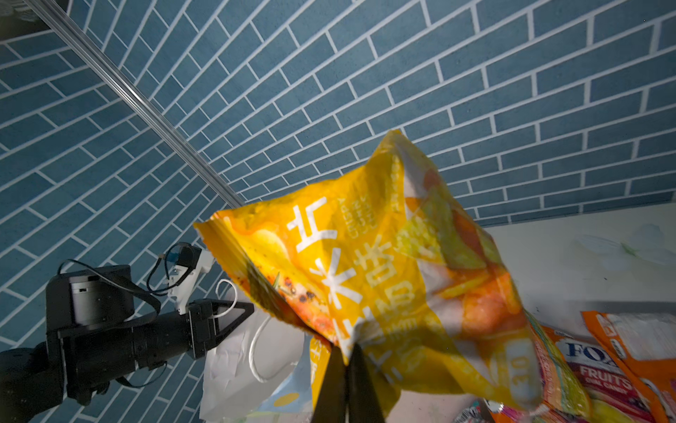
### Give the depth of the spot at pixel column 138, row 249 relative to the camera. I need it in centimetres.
Roughly 61.8 centimetres from the viewpoint.

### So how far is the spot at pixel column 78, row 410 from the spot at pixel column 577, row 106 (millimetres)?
approx 1085 millimetres

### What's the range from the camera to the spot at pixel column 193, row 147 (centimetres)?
Maybe 74.3 centimetres.

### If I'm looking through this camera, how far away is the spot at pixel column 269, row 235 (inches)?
The spot at pixel column 269, row 235 sits about 3.6 inches away.

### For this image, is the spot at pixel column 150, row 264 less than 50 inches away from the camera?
yes

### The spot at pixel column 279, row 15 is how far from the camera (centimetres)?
I'd estimate 42.2 centimetres.

